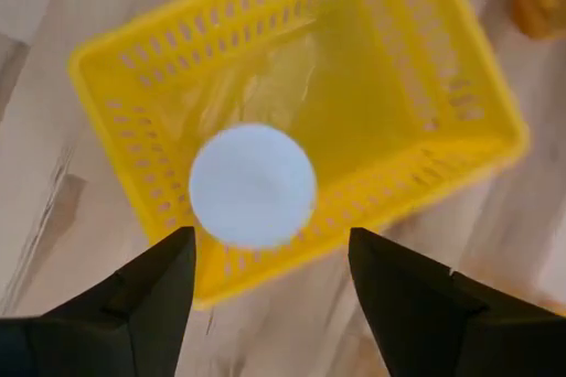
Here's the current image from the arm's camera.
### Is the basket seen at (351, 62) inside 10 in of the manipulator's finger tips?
yes

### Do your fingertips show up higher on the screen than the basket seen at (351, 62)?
no

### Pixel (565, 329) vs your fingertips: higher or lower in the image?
lower

